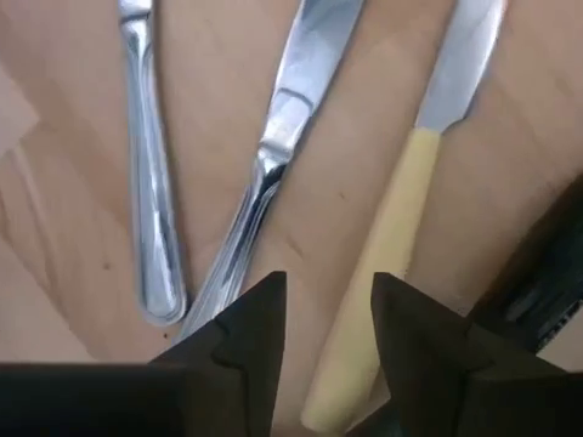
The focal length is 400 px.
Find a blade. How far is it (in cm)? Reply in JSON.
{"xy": [476, 18], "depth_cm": 12.2}
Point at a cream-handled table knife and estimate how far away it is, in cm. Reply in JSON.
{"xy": [346, 372], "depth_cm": 13.0}
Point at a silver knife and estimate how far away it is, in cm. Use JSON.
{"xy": [324, 20], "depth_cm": 13.0}
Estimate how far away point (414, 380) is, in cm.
7.8
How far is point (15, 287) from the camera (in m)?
0.16
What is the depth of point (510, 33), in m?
0.12
